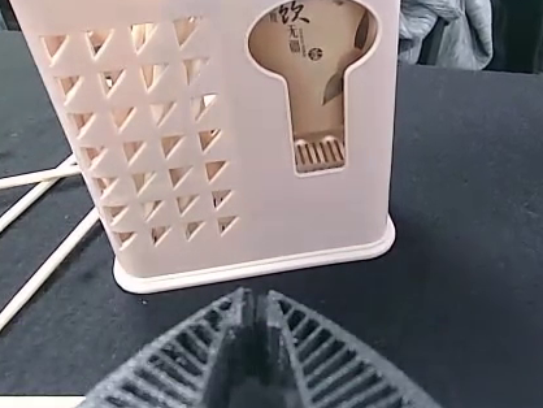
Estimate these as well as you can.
estimated depth of the paper cup @ (313, 55) (cm):
23.1
the basket @ (150, 133) camera range (cm):
23.7
dist the basket @ (150, 133) to the point at (204, 37) (cm):
4.6
